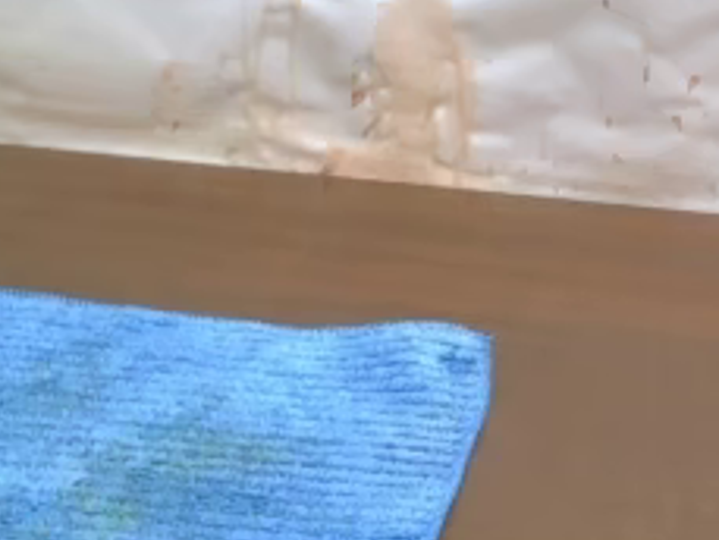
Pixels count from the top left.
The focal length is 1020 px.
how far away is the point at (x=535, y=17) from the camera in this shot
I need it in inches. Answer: 22.9 inches.
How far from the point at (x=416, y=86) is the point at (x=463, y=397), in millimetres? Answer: The distance is about 252 millimetres.
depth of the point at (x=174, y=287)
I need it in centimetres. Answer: That's 51.9 centimetres.
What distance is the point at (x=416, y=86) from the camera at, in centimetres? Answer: 61.5 centimetres or so.
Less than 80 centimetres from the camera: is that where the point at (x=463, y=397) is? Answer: Yes.
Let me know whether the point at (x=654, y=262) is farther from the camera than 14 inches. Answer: Yes.
